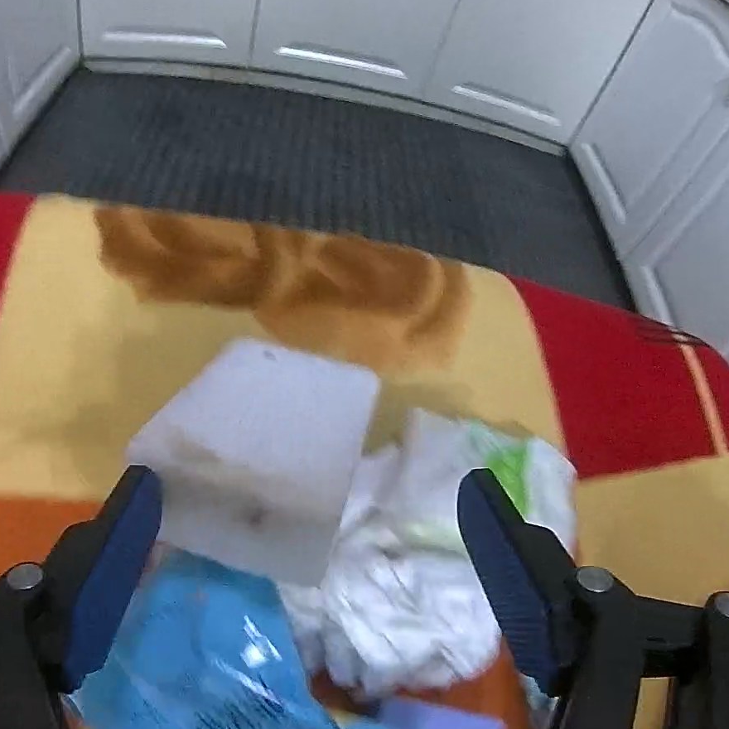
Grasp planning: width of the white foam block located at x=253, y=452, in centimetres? roughly 5.8 cm
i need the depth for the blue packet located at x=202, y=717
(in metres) 0.110 m from the camera.
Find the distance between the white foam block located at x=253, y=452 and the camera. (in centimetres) Close to 13.4 cm.
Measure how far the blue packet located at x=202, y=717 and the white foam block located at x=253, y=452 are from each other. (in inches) Around 3.0 in, point to point.
